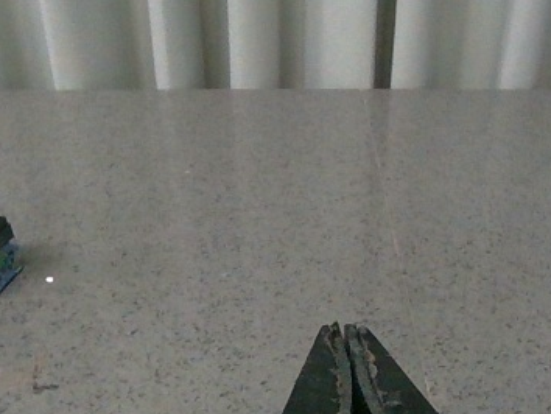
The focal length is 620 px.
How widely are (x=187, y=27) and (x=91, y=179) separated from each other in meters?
0.255

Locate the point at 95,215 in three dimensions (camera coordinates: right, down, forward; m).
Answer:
(-0.131, 0.006, 0.449)

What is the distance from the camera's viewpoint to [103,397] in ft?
0.987

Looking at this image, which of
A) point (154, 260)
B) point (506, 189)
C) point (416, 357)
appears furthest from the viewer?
point (506, 189)

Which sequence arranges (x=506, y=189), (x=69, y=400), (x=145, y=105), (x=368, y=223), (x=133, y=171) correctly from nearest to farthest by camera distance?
(x=69, y=400) → (x=368, y=223) → (x=506, y=189) → (x=133, y=171) → (x=145, y=105)

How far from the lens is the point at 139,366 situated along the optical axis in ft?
1.044

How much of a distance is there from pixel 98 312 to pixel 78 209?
0.124m

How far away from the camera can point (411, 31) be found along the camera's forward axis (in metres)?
0.652

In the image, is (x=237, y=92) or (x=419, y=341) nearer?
(x=419, y=341)

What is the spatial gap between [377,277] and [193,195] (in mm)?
164

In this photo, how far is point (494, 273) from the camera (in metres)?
0.384

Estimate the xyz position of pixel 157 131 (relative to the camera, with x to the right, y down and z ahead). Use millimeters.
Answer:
(-110, -71, 580)

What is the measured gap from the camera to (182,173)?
1.659ft

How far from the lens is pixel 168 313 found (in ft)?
1.164

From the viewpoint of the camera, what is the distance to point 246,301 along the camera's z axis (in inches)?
14.32

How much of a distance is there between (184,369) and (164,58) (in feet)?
1.467

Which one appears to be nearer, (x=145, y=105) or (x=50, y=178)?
(x=50, y=178)

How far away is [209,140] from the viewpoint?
56.1 centimetres

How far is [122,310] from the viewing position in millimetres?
358

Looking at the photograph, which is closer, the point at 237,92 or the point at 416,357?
the point at 416,357

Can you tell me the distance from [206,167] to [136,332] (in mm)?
201

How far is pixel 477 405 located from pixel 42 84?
608 millimetres

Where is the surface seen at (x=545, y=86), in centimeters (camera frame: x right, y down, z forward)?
(30.0, -13.4, 68.7)
